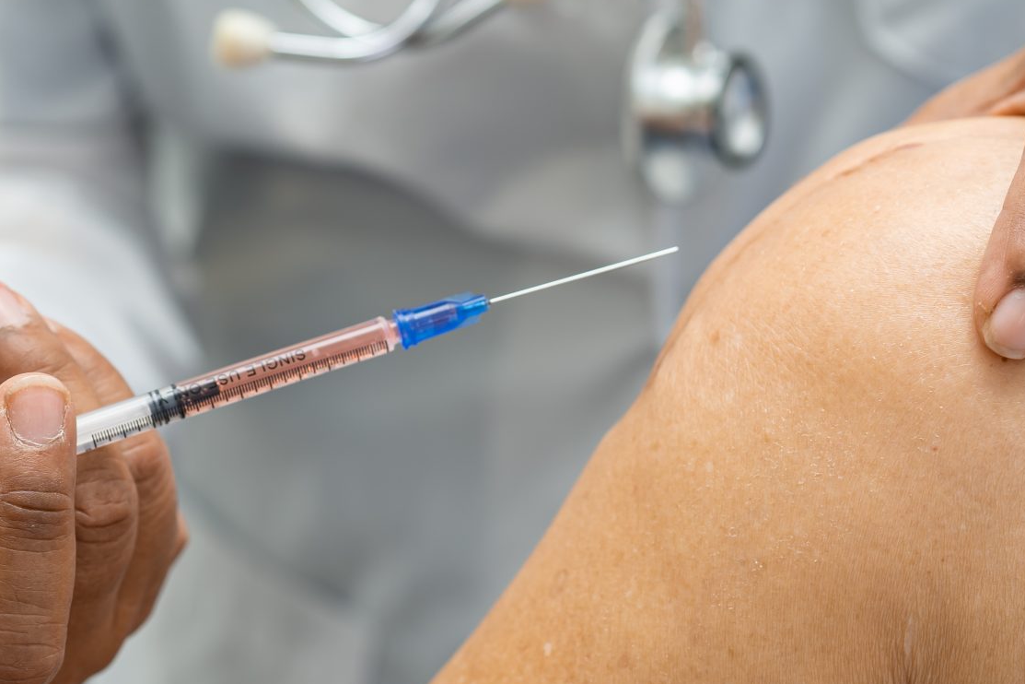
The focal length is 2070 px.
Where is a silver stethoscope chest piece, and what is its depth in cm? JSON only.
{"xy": [691, 105], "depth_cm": 46.9}
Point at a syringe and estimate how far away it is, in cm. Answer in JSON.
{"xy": [227, 388], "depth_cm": 39.6}
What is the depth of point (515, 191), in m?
0.55
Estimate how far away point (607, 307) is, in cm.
55.6
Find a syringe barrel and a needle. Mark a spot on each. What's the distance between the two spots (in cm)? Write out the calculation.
Syringe barrel: pixel (273, 370), depth ~ 39.7 cm
Needle: pixel (585, 275), depth ~ 38.0 cm
Offset in the image plane ~ 6.2 cm
Depth offset = 39.7 - 38.0 = 1.7 cm
Total distance = sqrt(offset in the image plane**2 + depth offset**2) = sqrt(6.2**2 + 1.7**2) = 6.4 cm
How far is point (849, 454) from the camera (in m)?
0.33
